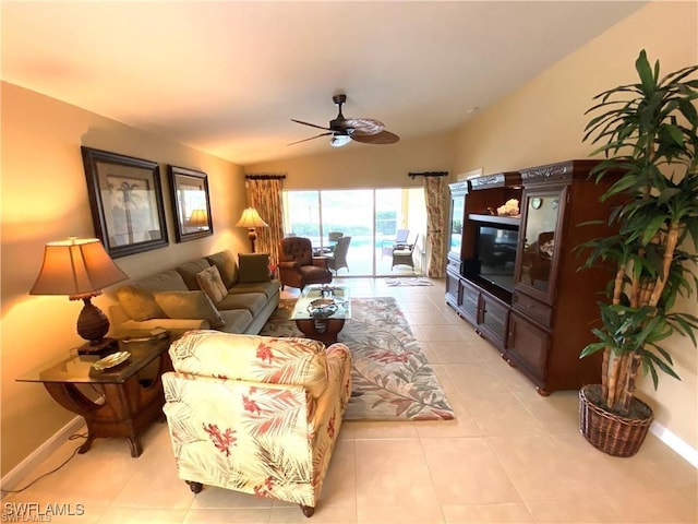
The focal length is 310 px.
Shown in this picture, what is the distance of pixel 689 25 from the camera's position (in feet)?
6.33

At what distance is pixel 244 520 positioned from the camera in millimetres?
1625

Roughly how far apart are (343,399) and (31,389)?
202 centimetres

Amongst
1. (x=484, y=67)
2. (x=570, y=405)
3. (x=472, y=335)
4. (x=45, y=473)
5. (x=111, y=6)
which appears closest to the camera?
(x=111, y=6)

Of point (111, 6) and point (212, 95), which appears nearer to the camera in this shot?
point (111, 6)

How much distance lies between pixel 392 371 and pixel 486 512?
1.43 m

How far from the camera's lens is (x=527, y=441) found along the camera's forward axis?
2113mm

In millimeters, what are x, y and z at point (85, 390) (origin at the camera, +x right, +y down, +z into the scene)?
(-2053, 999, 2391)

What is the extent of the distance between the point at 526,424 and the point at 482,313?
1.49m

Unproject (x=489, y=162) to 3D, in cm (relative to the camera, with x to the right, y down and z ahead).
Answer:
(219, -156, 480)

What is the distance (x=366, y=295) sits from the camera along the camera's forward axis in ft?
17.9

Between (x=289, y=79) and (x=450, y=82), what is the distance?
178 cm

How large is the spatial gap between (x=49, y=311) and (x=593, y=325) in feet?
13.3

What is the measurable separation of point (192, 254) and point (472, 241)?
385 centimetres

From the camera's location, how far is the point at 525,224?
283cm

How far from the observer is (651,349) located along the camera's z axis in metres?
2.23

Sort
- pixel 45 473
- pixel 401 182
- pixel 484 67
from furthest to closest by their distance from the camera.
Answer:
1. pixel 401 182
2. pixel 484 67
3. pixel 45 473

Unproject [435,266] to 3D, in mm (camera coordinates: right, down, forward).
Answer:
(1866, 106, 6598)

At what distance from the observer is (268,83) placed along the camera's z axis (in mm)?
2576

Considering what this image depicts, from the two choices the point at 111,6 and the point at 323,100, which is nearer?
the point at 111,6

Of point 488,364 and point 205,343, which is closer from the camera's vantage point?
point 205,343

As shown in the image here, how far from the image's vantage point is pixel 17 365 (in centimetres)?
189

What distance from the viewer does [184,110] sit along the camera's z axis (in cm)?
287
